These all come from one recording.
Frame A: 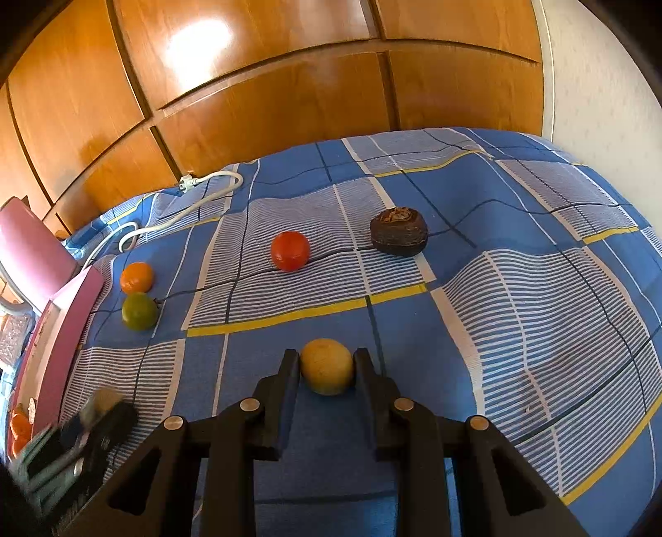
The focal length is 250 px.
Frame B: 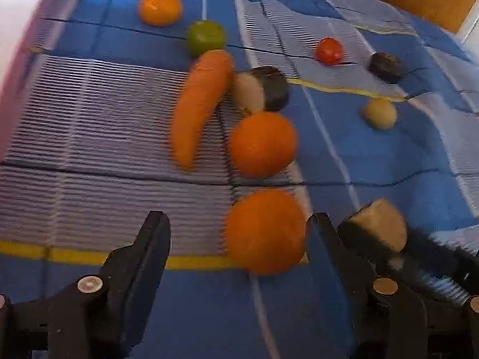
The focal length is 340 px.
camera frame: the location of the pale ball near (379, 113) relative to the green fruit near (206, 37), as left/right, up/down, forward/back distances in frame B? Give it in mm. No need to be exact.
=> Right by 143 mm / down by 59 mm / forward by 10 mm
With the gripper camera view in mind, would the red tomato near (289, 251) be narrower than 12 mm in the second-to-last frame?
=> Nope
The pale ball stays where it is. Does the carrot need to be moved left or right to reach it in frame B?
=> Right
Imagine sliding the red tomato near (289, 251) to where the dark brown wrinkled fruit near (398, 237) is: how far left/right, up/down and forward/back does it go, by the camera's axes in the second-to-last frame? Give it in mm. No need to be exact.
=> Right by 71 mm / up by 8 mm / back by 13 mm
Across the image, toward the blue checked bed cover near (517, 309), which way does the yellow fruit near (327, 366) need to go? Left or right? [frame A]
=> Right
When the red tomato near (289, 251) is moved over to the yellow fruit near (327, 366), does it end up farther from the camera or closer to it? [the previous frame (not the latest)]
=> Closer
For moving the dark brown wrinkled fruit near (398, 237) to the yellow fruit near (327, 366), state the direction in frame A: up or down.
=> Down
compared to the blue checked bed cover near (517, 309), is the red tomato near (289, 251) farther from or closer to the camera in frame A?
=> Farther
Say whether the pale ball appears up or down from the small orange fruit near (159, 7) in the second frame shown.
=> Down
